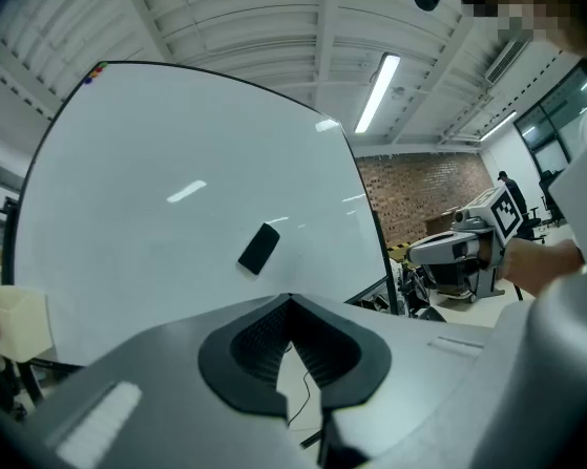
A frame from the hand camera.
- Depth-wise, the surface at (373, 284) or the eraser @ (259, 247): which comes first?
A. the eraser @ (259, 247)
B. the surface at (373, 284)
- A
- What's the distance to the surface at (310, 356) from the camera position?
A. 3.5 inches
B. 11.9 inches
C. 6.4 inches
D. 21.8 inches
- A
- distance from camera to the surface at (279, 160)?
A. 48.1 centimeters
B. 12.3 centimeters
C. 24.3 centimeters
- A
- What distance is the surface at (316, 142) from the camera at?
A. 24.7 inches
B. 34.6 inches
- A
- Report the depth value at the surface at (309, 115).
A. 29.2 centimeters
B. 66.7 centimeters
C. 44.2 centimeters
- B
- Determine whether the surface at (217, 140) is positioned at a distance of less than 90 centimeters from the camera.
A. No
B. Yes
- B
